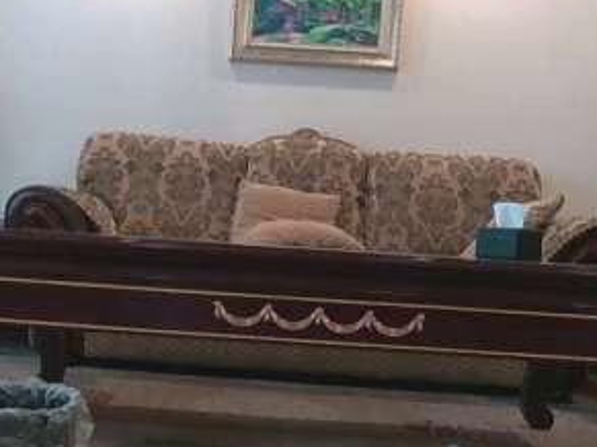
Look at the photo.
So how far away from us is point (204,64) in this picture? A rough figure will do.
Answer:
3.9m
Which one is closer to the lens, point (511,304) or point (210,29), in this image?
Answer:
Point (511,304)
is point (435,210) closer than 1.5m to the camera
(Y/N)
Answer:
N
Please identify which of point (150,411) and point (386,384) is nearest the camera.
Answer:
Point (150,411)
Depth estimate for point (577,281), please. A rough figure will do.
Answer:
1.8m
Judging from the image, how far is point (386,384) from point (210,29)? A rough figure will do.
Answer:
1.9m
what is distance between point (511,304) and point (150,411)
A rough figure will do.
Answer:
1.1m
